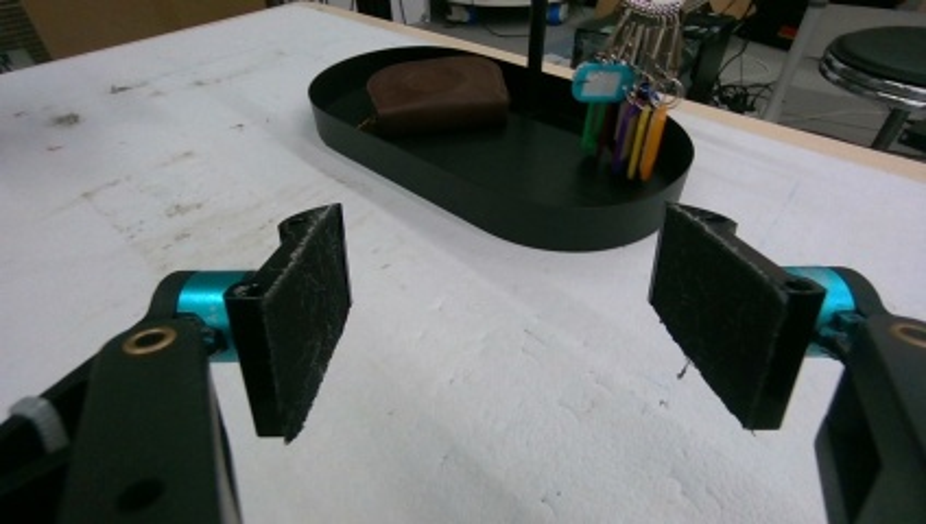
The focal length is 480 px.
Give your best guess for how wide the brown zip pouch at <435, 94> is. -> ~100 mm
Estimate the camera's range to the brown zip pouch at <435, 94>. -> ~353 mm
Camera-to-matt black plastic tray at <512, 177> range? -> ~316 mm
